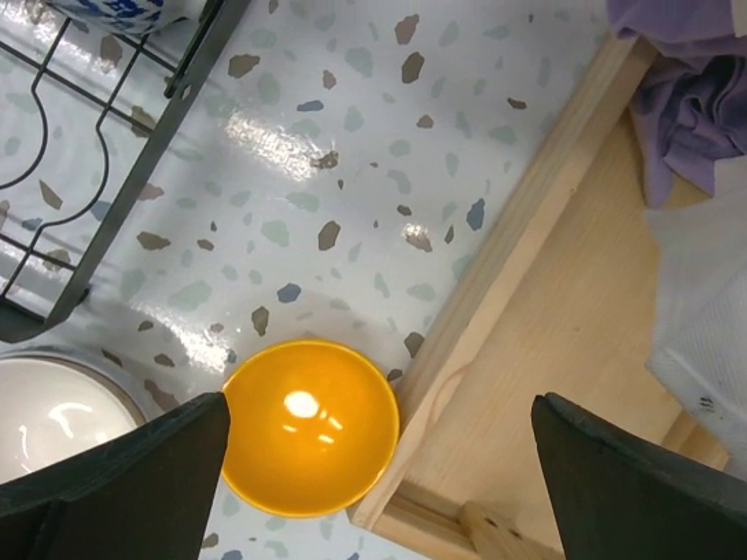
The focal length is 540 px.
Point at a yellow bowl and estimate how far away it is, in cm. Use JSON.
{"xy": [312, 405], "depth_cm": 35.1}
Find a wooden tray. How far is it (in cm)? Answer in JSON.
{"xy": [551, 309], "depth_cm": 39.2}
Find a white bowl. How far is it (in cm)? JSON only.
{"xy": [13, 415], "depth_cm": 29.7}
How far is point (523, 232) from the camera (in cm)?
32.5
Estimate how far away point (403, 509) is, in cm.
37.1
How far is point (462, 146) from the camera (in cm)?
35.9
